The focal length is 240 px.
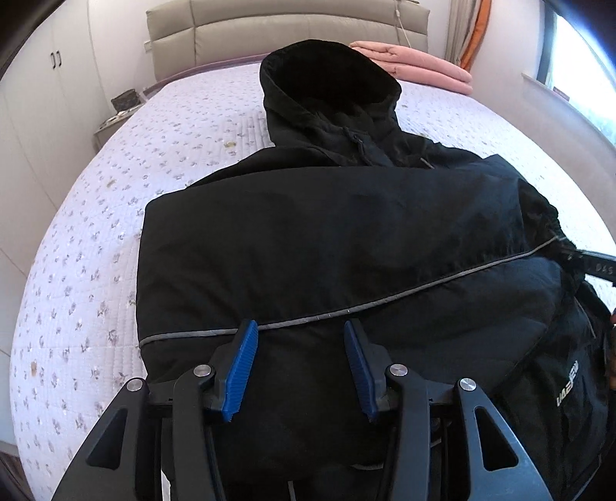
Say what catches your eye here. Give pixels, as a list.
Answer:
- headboard [285,27]
- floral bedspread [96,239]

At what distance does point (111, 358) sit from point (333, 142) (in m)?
0.311

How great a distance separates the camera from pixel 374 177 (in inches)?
6.47

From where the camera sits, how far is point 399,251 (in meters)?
0.141

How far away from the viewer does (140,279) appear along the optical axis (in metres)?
0.133

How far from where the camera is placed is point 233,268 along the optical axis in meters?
0.134

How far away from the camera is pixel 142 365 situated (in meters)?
0.149

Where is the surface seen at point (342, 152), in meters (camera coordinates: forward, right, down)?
(0.234, 0.042, -0.119)

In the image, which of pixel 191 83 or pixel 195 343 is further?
pixel 191 83

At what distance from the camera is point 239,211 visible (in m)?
0.150

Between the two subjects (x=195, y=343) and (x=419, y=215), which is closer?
(x=195, y=343)

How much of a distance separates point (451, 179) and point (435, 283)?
112 mm

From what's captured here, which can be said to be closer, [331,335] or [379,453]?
[379,453]

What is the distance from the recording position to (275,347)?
117 millimetres

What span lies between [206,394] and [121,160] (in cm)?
50.3

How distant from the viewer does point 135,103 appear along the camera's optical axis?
39.61 inches

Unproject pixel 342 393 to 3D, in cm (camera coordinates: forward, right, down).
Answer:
(10.3, 1.9, 6.4)

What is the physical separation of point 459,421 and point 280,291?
10.7 centimetres
